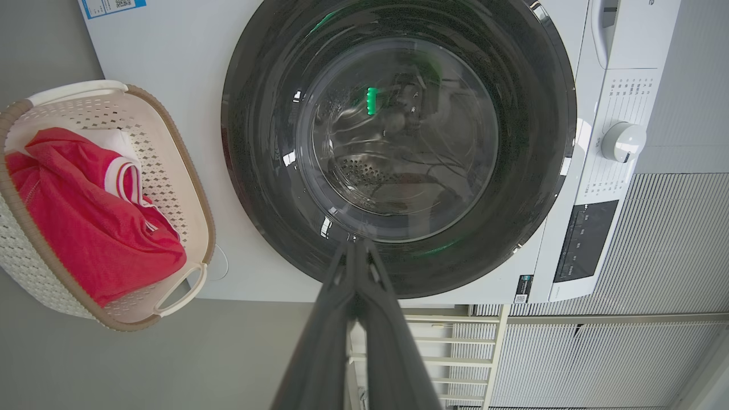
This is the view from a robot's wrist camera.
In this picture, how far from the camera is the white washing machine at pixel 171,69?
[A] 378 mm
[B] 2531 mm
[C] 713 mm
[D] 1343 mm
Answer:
[A] 378 mm
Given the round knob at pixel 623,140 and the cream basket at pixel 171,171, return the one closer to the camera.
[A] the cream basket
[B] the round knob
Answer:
[B] the round knob
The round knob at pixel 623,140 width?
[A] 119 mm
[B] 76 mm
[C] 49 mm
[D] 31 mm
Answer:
[C] 49 mm
